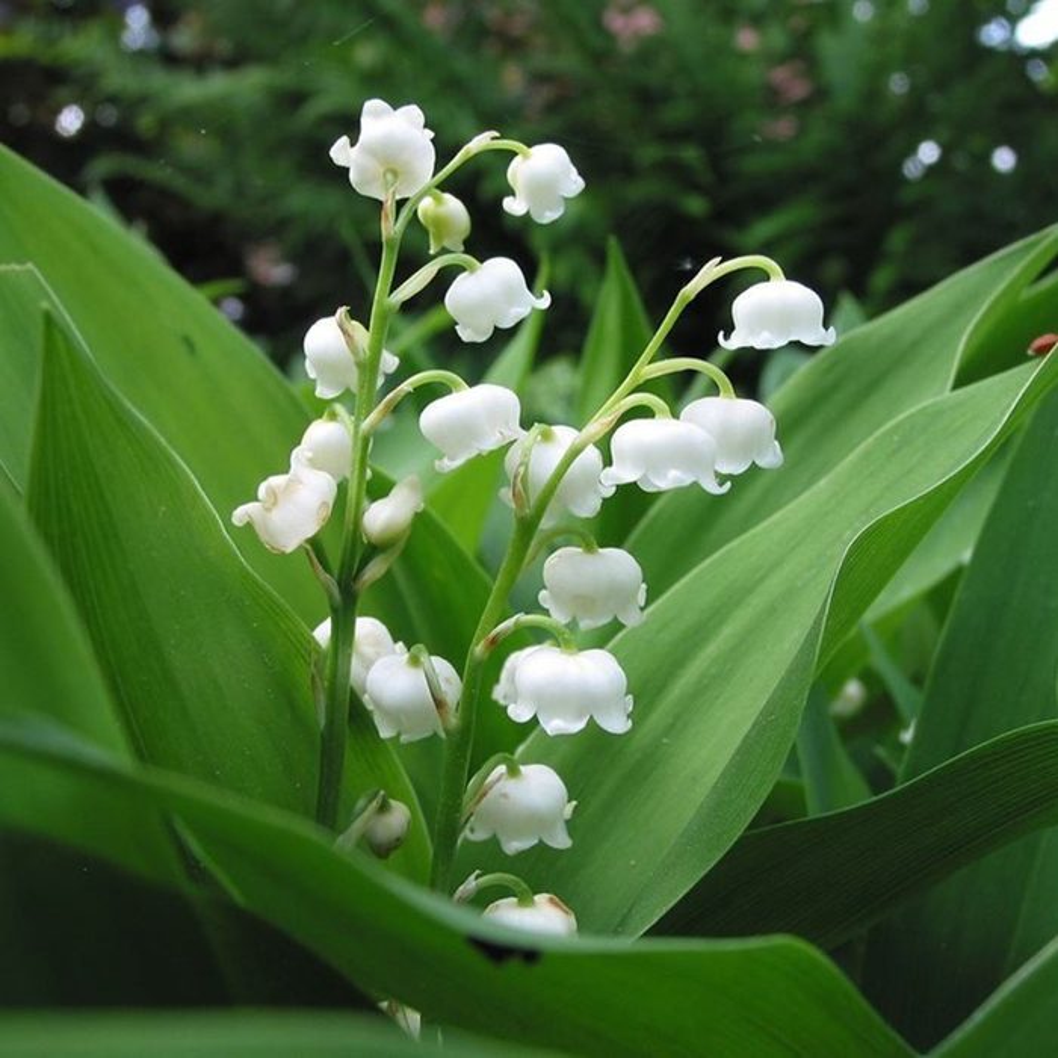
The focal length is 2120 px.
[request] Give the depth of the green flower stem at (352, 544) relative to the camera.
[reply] 140 mm.
